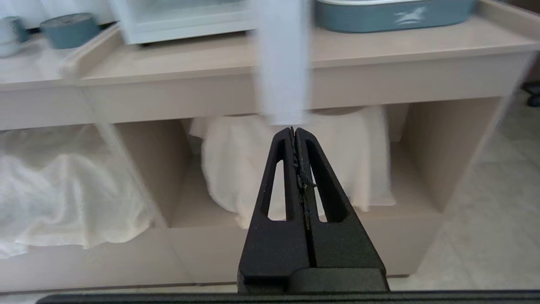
Who's farther from the camera here, the point at (x=54, y=150) or the point at (x=486, y=180)? The point at (x=486, y=180) is further.
Which object, the point at (x=468, y=63) or the point at (x=118, y=257), has more distance to the camera? The point at (x=118, y=257) is more distant.
What's the range from the camera to the point at (x=35, y=143) (centimetres)? Its depth is about 82.8 centimetres.
what is distance of the point at (x=41, y=223) to the camera
(in centimetres) Somewhere near 83.7 centimetres.
I'd like the distance from the camera to the point at (x=176, y=260). (in centimetres) About 93.7 centimetres from the camera.
